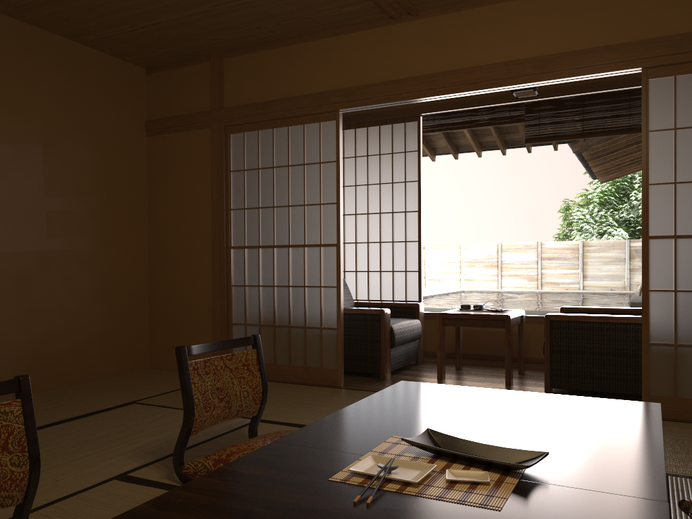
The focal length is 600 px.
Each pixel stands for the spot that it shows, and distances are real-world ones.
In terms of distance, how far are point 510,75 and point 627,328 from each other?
5.58 feet

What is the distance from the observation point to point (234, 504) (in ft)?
4.14

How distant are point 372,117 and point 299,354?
3.05m

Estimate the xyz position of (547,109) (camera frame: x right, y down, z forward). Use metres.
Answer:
(1.75, -1.41, 5.21)

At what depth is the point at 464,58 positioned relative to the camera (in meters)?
3.77

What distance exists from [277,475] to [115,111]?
406cm

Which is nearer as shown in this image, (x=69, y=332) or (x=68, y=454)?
(x=68, y=454)

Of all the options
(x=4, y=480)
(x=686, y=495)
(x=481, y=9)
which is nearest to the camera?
(x=4, y=480)

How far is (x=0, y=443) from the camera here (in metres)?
1.65

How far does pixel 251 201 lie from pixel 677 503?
22.6 ft

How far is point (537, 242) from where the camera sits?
1108 centimetres

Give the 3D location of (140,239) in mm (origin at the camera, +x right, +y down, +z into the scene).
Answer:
(-1692, -262, 4926)

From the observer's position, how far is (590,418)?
6.35 feet

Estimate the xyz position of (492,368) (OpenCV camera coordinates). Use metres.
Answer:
(1.20, 0.80, 4.91)

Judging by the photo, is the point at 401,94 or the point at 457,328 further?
the point at 457,328

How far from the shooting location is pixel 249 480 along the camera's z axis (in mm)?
1398

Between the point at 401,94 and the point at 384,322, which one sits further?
the point at 384,322

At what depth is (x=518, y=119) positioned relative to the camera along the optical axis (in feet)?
17.5

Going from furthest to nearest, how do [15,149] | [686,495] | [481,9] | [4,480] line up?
[15,149], [481,9], [686,495], [4,480]

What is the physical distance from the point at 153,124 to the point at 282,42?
4.36 feet

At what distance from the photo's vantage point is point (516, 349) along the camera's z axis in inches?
208

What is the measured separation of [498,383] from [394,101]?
210cm

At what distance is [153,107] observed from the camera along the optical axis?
4.95 metres
